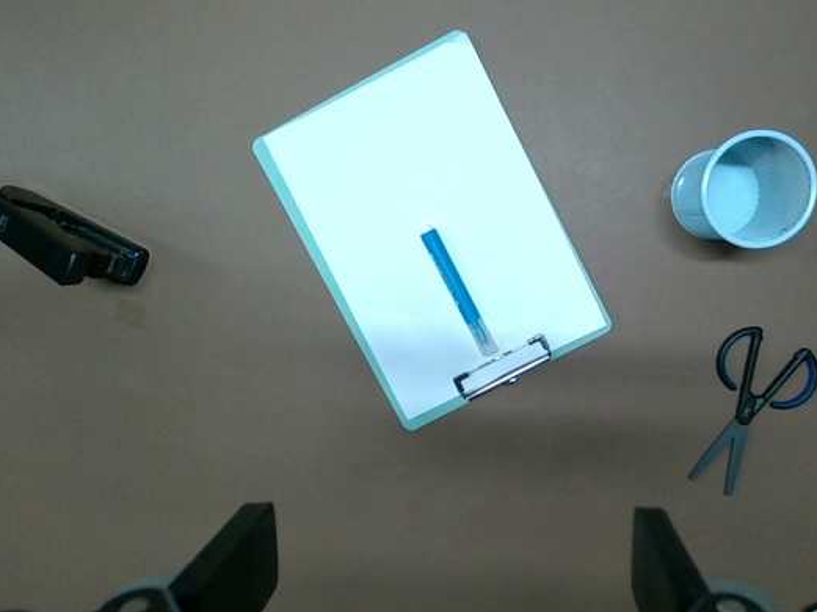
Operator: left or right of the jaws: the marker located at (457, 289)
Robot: The marker located at (457, 289)? left.
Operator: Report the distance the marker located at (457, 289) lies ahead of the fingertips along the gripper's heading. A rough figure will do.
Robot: 40 centimetres more.
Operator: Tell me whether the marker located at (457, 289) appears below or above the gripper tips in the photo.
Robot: The marker located at (457, 289) appears above the gripper tips in the photo.
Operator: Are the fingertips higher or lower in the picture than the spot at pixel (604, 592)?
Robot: In the picture, the fingertips appear higher than the spot at pixel (604, 592).
